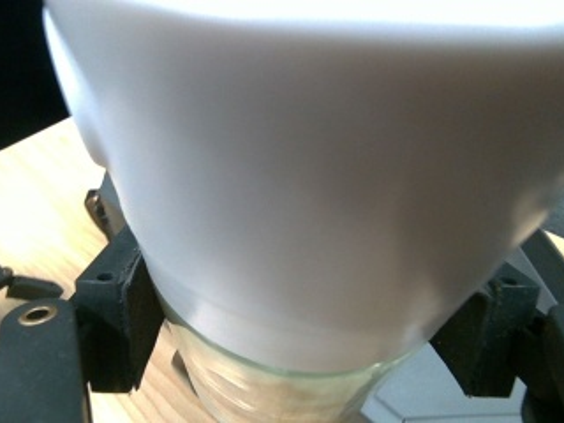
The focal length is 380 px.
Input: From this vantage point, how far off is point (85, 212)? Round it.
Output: 40 centimeters
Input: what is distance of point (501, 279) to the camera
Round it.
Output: 8 centimeters
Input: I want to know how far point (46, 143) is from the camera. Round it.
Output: 48 centimeters
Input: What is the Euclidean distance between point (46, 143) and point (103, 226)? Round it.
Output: 19 centimeters
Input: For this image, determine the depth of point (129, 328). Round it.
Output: 7 centimeters
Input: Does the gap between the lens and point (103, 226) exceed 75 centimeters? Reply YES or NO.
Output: NO
